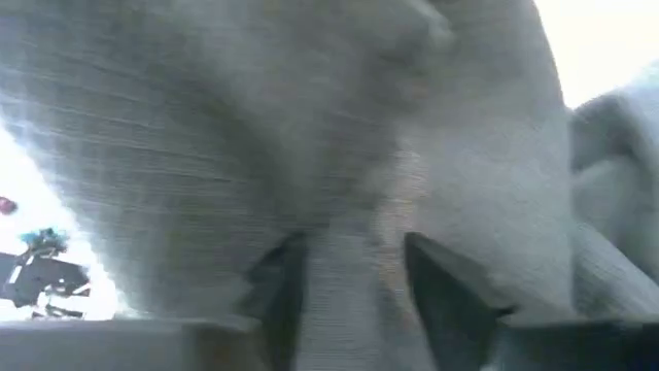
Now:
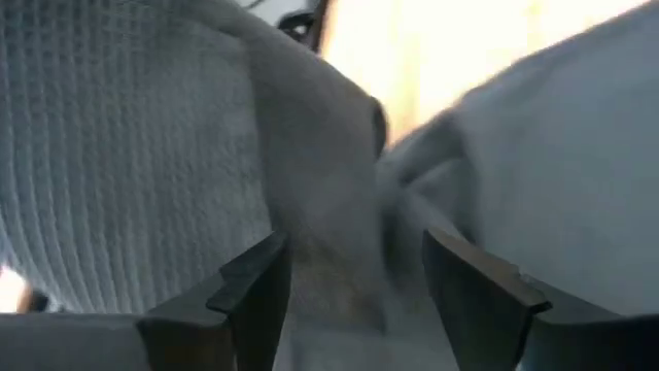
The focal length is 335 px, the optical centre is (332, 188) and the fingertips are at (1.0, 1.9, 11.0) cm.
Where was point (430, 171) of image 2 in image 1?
[588, 170]
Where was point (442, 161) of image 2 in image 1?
[600, 159]
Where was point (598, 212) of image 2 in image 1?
out of view
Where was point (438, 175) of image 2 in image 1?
[592, 180]
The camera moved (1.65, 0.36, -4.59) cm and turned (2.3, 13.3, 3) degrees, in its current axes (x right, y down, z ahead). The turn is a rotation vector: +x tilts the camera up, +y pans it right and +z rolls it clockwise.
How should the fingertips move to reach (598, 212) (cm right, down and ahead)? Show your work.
In image 1: out of view, so can't triangulate
Estimated depth ~ 20.7 cm
Right of the camera ~ 16.7 cm
Down from the camera ~ 1.5 cm
From the fingertips = (right, down, depth) - fingertips = (16.7, 1.5, 20.7) - (1.0, 1.9, 11.0) = (15.7, -0.4, 9.7) cm
Between the fingers? no
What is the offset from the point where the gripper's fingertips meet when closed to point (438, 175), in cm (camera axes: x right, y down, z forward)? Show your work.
In image 1: (592, 180)
Lens distortion: small
With the camera's turn undone = (592, 180) rotated by (-2.3, -13.3, -3) degrees = (484, 184)
Shift in x = 484 - 438 = 46 px
Pixels from centre = 484 - 332 = 152 px
Depth = (focal length * move right - pixels from centre * move ahead) / shift = (335 * 1.65 - 152 * (-4.59)) / 46 = (552.75 - (-697.68)) / 46 = 1250.43 / 46 = 27.2 cm
Right of the camera = (x - centre x) * depth / focal length = (438 - 332) * 27.2 / 335 = 8.6 cm
Down from the camera = (y - centre y) * depth / focal length = (175 - 188) * 27.2 / 335 = -1.1 cm
From the fingertips = (right, down, depth) - fingertips = (8.6, -1.1, 27.2) - (1.0, 1.9, 11.0) = (7.6, -3.0, 16.2) cm
Between the fingers? no
